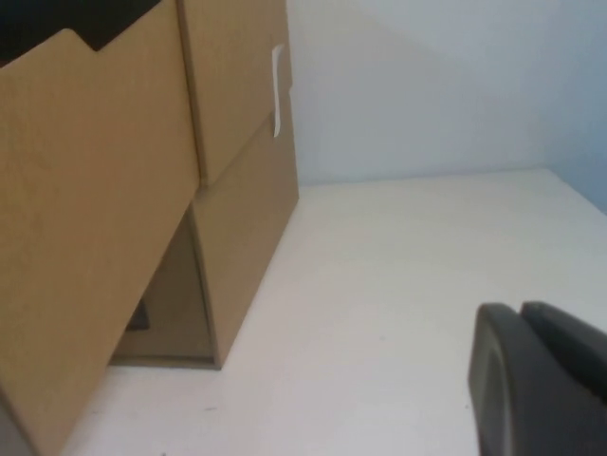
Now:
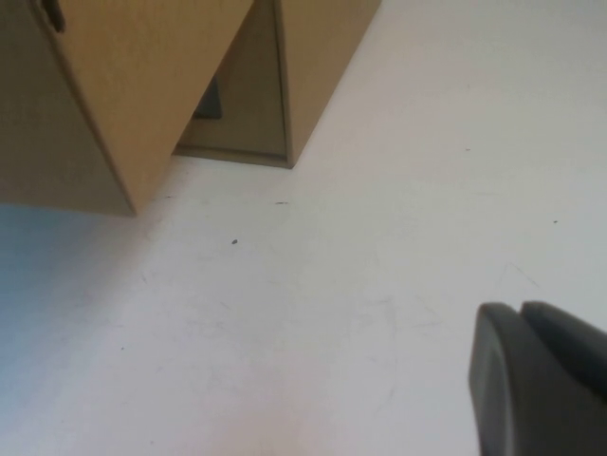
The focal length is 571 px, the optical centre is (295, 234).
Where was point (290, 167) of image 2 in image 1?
[218, 368]
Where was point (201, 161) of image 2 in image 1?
[131, 369]
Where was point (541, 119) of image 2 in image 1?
[443, 302]
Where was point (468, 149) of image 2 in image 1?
[382, 336]
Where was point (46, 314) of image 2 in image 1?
out of view
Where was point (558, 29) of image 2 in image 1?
[450, 217]
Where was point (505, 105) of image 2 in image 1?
[411, 291]
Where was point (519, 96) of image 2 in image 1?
[422, 281]
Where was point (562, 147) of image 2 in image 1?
[464, 328]
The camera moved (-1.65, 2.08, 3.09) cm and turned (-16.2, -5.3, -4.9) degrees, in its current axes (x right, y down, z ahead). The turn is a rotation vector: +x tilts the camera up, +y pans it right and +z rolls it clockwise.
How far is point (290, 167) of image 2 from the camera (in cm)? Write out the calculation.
Match in image 1: (218, 368)
Lens distortion: small
With the camera's turn undone = (218, 368) rotated by (16.2, 5.3, 4.9) degrees = (269, 199)
Shift in y = 199 - 167 = 32 px
Pixels from centre = 199 - 234 = -35 px
Depth = (focal length × move down - pixels from centre × move ahead) / shift = (571 × 2.08 - (-35) × 3.09) / 32 = (1187.68 - (-108.15)) / 32 = 1295.83 / 32 = 40.5 cm
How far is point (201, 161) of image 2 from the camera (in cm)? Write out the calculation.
Match in image 1: (131, 369)
Lens distortion: small
With the camera's turn undone = (131, 369) rotated by (16.2, 5.3, 4.9) degrees = (186, 192)
Shift in y = 192 - 161 = 31 px
Pixels from centre = 192 - 234 = -42 px
Depth = (focal length × move down - pixels from centre × move ahead) / shift = (571 × 2.08 - (-42) × 3.09) / 31 = (1187.68 - (-129.78)) / 31 = 1317.46 / 31 = 42.5 cm
